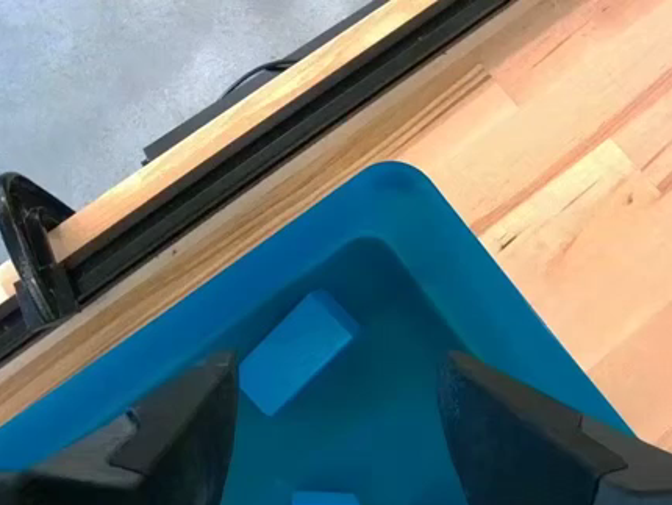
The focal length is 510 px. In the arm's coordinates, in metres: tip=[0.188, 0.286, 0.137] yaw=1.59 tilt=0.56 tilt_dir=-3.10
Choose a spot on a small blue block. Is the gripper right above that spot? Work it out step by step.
Small blue block: pixel (313, 335)
Spot straight below the gripper: (325, 387)
Error right in the image ≈ -0.006 m
Error up in the image ≈ 0.024 m
Image right, in the arm's axes = (cos(yaw), sin(yaw)) = (cos(1.59), sin(1.59)) = (-0.019, 1.000)
Image up, in the arm's axes = (-sin(yaw), cos(yaw)) = (-1.000, -0.019)
Move = error right × image right + error up × image up = -0.006 × (-0.019, 1.000) + 0.024 × (-1.000, -0.019) = (-0.024, -0.006) m
New position = tip + move = (0.188, 0.286) + (-0.024, -0.006) = (0.164, 0.280) m
Distance to move = √((-0.024)² + (-0.006)²) = 0.025 m
Lined up (within 0.02 m)? 0.025 ≥ 0.02, so no
